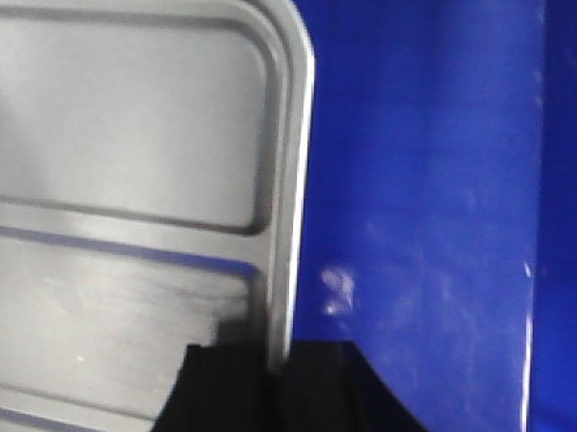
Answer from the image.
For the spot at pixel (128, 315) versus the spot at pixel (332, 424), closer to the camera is the spot at pixel (332, 424).
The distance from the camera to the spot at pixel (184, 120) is 14 cm.
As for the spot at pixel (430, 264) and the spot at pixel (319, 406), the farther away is the spot at pixel (430, 264).
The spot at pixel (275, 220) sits 13 cm from the camera.
